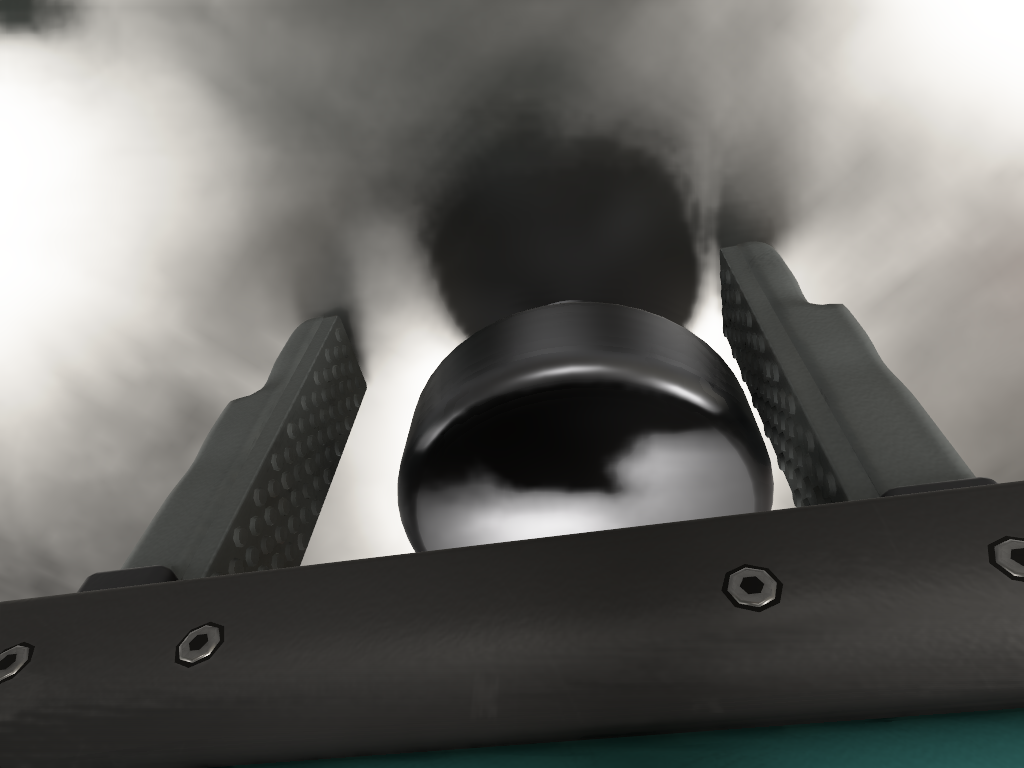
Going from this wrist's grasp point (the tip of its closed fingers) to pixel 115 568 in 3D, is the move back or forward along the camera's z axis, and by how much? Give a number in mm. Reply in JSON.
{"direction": "forward", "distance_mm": 54}

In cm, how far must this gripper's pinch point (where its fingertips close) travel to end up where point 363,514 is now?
7.5

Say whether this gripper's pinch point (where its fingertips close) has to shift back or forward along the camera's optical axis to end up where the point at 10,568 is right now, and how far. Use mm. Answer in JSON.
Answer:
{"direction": "forward", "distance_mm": 56}

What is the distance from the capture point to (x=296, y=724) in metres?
0.06

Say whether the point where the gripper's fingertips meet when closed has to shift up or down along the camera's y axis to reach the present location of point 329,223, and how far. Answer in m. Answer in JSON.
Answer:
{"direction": "up", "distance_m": 0.019}

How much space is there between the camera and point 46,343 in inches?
6.35

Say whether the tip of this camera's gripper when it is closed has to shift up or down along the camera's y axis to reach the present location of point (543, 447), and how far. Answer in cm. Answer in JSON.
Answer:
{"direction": "down", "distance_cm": 2.3}

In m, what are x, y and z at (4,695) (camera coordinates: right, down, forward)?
(-0.048, 0.029, 0.065)

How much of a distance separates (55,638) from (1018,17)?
16.3 centimetres

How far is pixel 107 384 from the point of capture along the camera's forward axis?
16.7cm

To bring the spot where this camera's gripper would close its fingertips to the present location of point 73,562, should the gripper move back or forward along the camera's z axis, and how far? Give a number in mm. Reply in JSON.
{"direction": "forward", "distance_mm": 53}

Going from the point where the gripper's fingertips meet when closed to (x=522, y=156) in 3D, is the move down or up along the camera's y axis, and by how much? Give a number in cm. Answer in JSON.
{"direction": "up", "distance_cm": 3.0}

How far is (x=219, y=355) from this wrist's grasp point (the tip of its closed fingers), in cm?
7.3

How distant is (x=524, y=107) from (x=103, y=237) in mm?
92

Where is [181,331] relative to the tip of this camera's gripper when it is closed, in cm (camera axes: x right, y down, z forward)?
(-7.9, 0.2, 0.6)

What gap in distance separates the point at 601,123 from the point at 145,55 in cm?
8.3

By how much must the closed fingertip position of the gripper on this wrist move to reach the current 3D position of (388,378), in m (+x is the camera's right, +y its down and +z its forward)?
(-0.033, 0.012, 0.011)

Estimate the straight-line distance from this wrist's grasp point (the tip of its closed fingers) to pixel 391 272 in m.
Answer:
0.03

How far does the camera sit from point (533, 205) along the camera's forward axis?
0.14 metres

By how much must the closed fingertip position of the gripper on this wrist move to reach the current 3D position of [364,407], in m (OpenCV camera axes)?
(-0.040, 0.019, 0.016)
